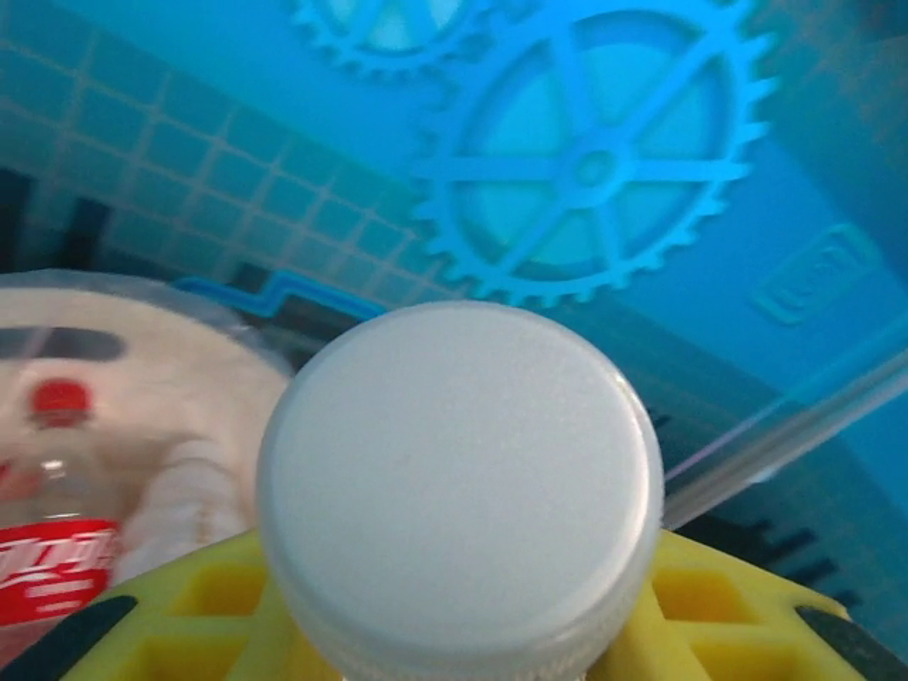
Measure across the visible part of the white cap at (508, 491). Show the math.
True span ≈ 4.1 cm
Edges: (258, 491), (661, 491)
Span in the image = 661 - 258 = 403 px
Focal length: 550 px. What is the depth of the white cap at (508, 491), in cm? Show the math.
Distance from the camera = focal length * true span / span in the image = 550 * 4.1 / 403 = 5.6 cm
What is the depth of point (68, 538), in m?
0.279
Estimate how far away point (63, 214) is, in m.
0.354
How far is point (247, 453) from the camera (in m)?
0.364
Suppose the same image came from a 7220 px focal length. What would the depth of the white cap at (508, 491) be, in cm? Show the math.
Distance from the camera = focal length * true span / span in the image = 7220 * 4.1 / 403 = 73.5 cm
